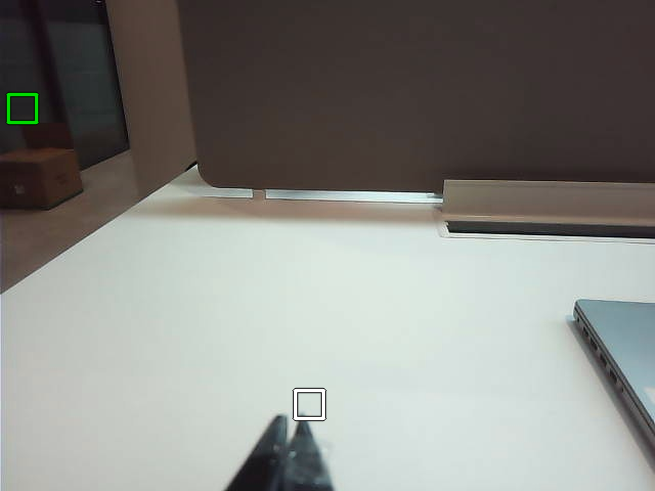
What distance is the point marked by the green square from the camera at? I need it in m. 3.1
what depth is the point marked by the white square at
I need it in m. 0.4
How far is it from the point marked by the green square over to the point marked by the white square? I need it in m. 3.5
